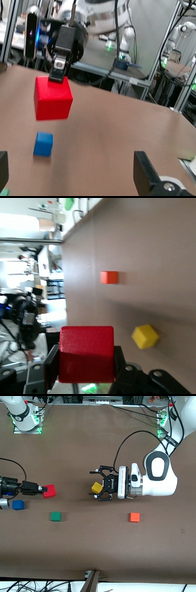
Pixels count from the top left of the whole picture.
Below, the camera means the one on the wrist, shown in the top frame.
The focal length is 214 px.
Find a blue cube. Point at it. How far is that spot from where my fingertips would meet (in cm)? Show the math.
Where the fingertips would meet: at (71, 155), depth ≈ 16.4 cm
Blue cube: at (43, 143), depth ≈ 63.9 cm
Forward = object depth − fingertip depth = 63.9 − 16.4 = 47.5 cm
Right of the fingertips ≈ -11.6 cm
Down from the fingertips ≈ 14.4 cm
Distance = √(forward² + right² + down²) = √(47.5² + (-11.6)² + 14.4²) = 51.0 cm
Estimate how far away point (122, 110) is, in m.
1.21
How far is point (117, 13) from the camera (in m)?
0.51
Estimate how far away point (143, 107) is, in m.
1.38
